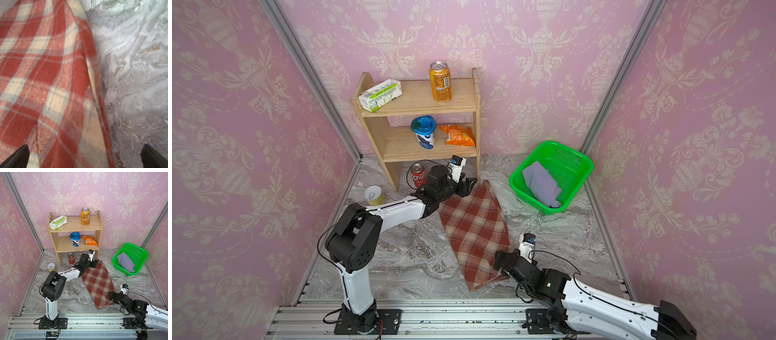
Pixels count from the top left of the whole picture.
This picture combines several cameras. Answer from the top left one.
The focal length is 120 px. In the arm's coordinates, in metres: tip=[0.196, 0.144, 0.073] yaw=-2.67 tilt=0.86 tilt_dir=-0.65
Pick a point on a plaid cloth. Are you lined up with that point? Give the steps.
Plaid cloth: pixel (43, 82)
Going straight down, the gripper lands at: (106, 141)
Offset right in the picture ≈ -0.092 m
Offset up in the picture ≈ 0.078 m
Picture right, in the arm's axes = (cos(yaw), sin(yaw)) = (cos(-2.67), sin(-2.67)) = (-0.891, -0.454)
Picture up, in the arm's axes = (-sin(yaw), cos(yaw)) = (0.454, -0.891)
Move = offset right * picture right + offset up * picture up = -0.092 * (-0.891, -0.454) + 0.078 * (0.454, -0.891) = (0.117, -0.028) m
New position = tip + move = (0.196, 0.144) + (0.117, -0.028) = (0.313, 0.116) m
Distance to move = sqrt(0.117^2 + (-0.028)^2) = 0.120 m
Lined up (within 0.02 m)? 0.120 >= 0.02, so no
